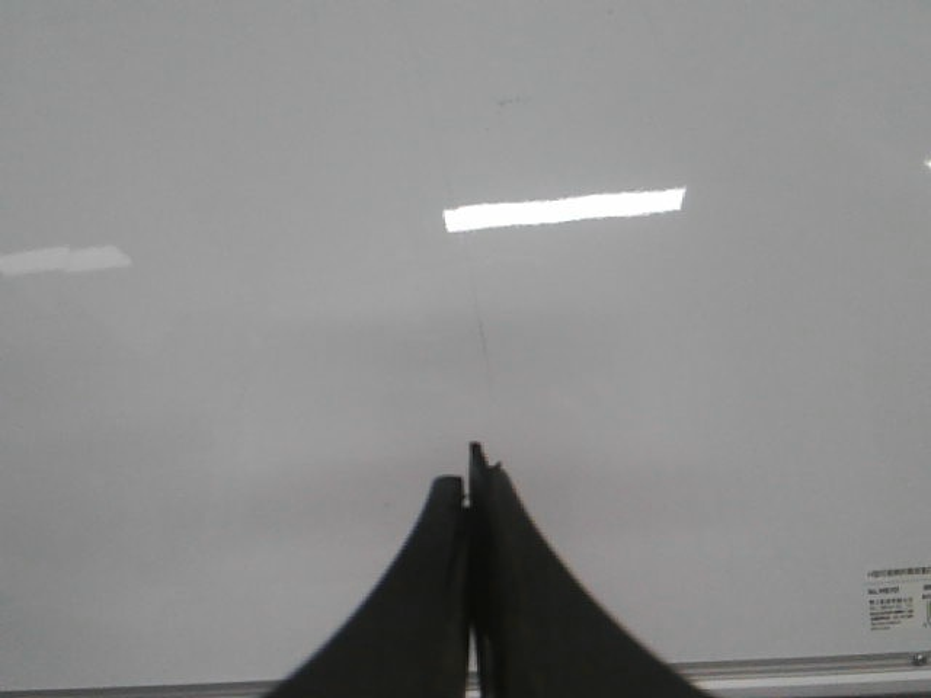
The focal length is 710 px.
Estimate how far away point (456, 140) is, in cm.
30.5
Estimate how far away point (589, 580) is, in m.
0.312
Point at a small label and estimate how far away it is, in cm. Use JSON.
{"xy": [898, 596], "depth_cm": 30.5}
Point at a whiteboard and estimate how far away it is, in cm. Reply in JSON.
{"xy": [220, 438], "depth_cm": 31.7}
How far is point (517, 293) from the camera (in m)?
0.307
